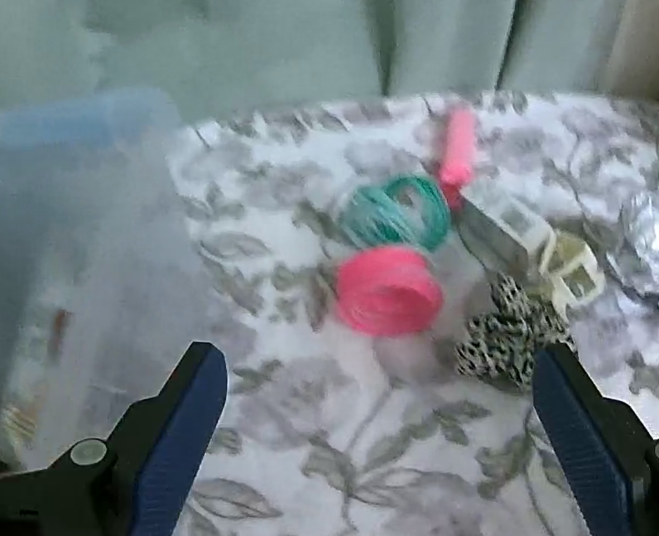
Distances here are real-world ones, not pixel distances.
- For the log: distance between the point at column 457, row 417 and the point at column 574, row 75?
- approx. 36.9cm
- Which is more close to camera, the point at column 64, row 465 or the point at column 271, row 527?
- the point at column 64, row 465
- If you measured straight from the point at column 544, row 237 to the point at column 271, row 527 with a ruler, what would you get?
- approx. 24.9cm
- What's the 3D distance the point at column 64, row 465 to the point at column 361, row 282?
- approx. 23.5cm
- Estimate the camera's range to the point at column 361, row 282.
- approx. 29.9cm
